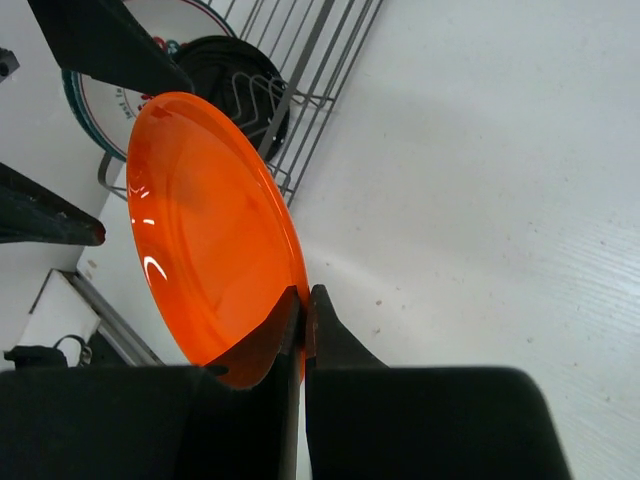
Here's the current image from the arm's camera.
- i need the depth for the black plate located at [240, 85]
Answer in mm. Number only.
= 418
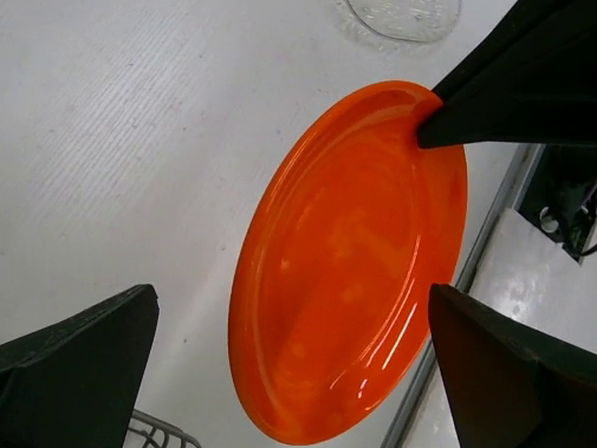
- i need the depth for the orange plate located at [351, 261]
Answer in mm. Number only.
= 204
